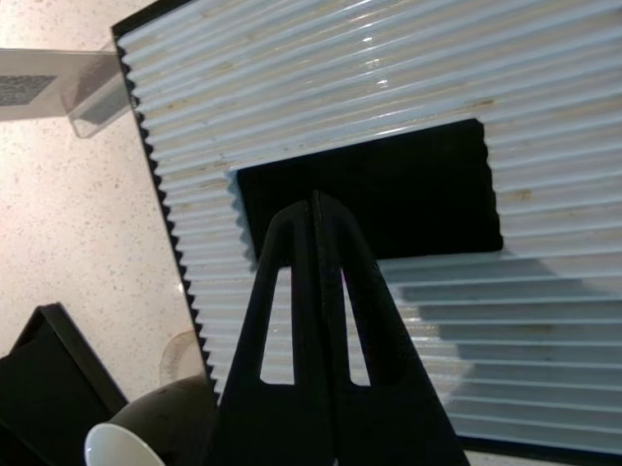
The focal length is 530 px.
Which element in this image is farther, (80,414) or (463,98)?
(80,414)

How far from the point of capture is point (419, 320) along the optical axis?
0.133 meters

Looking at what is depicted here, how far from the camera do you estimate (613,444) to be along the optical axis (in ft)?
0.389

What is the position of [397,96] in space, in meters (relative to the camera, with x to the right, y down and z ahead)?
(0.019, -0.030, 0.120)

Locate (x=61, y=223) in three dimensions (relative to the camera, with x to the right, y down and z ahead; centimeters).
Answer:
(-21.4, -0.8, 43.9)

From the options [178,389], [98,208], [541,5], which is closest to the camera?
[541,5]

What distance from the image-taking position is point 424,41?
0.376 ft

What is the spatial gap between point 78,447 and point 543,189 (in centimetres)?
43.4

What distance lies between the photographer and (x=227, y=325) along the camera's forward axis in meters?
0.167

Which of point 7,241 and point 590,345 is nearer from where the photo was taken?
point 590,345

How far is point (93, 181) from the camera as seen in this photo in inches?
15.88

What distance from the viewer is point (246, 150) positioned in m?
0.144

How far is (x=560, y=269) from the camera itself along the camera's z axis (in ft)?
0.372

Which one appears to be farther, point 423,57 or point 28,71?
point 28,71

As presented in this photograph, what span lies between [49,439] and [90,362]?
0.073m

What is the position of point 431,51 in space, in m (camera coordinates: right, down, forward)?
(0.025, -0.038, 0.114)

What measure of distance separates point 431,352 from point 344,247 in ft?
0.138

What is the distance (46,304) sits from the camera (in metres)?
0.488

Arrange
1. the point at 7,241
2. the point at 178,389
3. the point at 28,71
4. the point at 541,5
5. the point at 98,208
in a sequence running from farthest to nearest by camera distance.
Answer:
1. the point at 7,241
2. the point at 98,208
3. the point at 178,389
4. the point at 28,71
5. the point at 541,5

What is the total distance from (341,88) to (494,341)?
0.224 feet

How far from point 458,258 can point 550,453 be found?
5.2 cm

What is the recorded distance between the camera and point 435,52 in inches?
4.50

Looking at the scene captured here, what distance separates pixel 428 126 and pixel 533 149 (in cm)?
2.2
